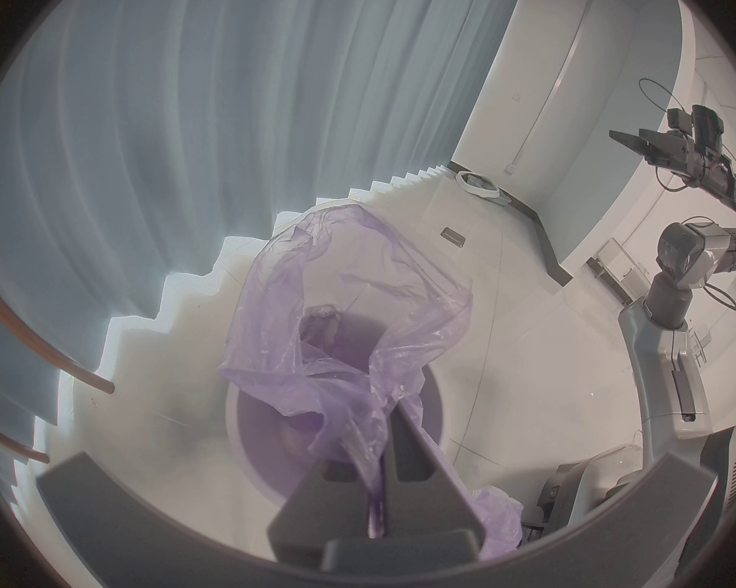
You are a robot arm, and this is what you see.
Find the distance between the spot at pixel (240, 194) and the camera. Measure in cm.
47.1
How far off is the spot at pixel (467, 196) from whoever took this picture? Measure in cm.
148.3
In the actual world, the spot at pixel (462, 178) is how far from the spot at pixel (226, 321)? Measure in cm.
210.3
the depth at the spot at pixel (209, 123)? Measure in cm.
30.8
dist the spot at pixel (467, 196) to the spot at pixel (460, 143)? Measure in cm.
79.8
